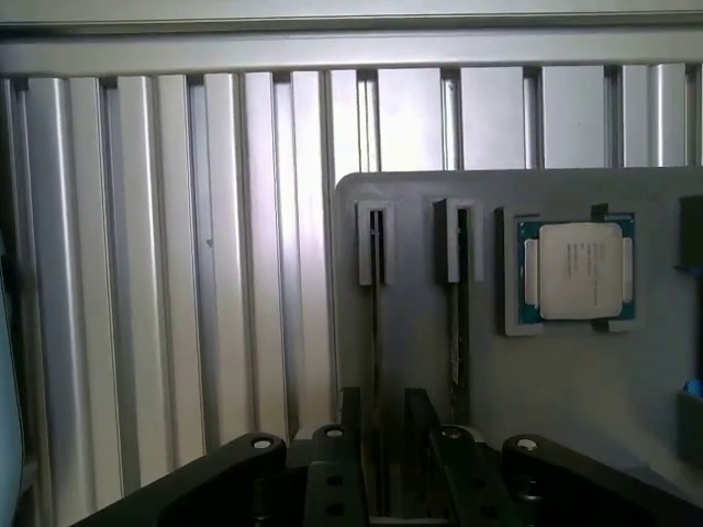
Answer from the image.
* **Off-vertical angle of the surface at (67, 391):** 90°
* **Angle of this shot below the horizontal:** 89°
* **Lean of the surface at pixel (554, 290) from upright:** 87°
